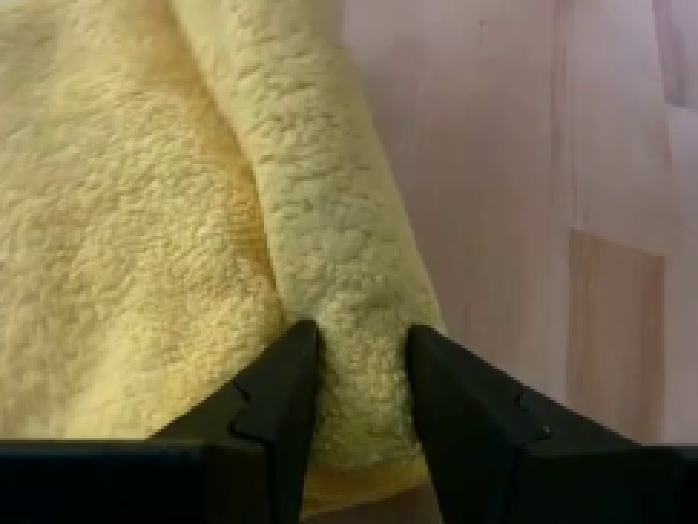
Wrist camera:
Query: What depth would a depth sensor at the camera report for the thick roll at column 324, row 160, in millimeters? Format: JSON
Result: {"estimate_mm": 105}
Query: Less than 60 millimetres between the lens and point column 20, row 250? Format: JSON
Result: {"estimate": false}
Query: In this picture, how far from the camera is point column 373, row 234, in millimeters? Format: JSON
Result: {"estimate_mm": 103}
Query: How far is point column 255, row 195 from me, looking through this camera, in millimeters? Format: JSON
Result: {"estimate_mm": 114}
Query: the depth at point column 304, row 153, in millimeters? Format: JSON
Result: {"estimate_mm": 106}
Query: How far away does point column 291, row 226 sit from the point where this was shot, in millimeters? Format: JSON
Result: {"estimate_mm": 103}
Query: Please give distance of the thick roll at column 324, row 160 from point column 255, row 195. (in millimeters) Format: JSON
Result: {"estimate_mm": 20}
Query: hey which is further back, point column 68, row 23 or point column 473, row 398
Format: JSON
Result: {"estimate": "point column 68, row 23"}
